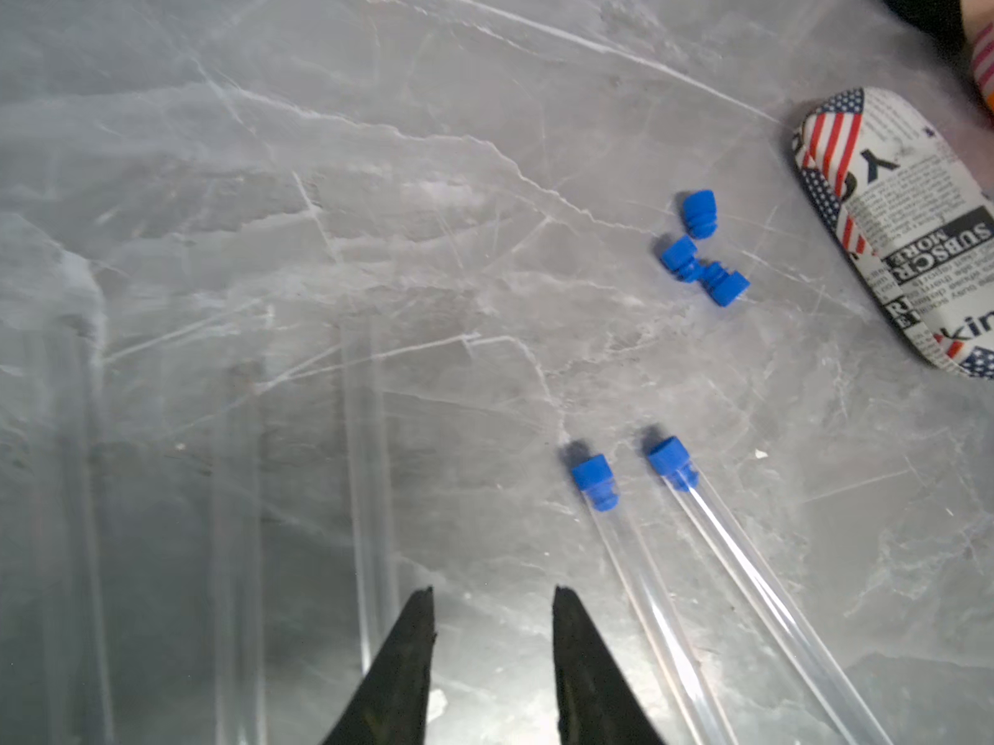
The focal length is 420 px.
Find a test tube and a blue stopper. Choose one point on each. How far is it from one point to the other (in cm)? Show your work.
Test tube: pixel (687, 482), depth ≈ 18.0 cm
Blue stopper: pixel (591, 474), depth ≈ 17.5 cm
Offset across the image ≈ 4.3 cm
Depth offset = 18.0 - 17.5 = 0.5 cm
Straight-line distance = sqrt(offset across the image^2 + depth offset^2) = sqrt(4.3^2 + 0.5^2) = 4.3 cm
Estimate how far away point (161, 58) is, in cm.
21.3
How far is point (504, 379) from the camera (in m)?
0.193
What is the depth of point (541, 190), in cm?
22.1
